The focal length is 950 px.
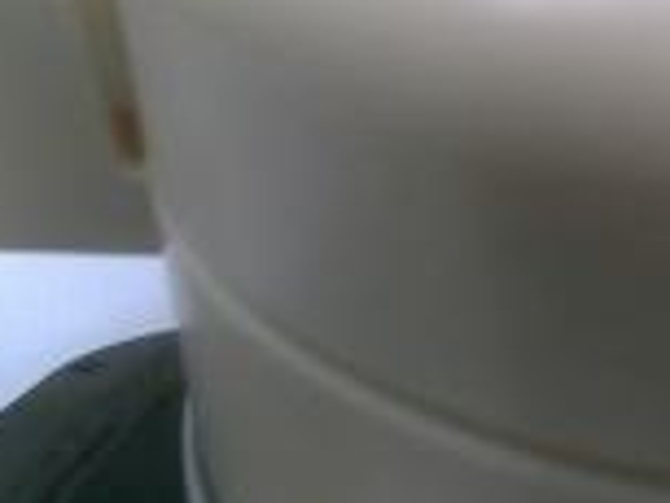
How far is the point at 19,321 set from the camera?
202 millimetres

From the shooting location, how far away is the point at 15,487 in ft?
0.226

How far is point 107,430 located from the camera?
7.7cm

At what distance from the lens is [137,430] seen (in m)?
0.079

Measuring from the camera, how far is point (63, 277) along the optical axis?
21.4cm
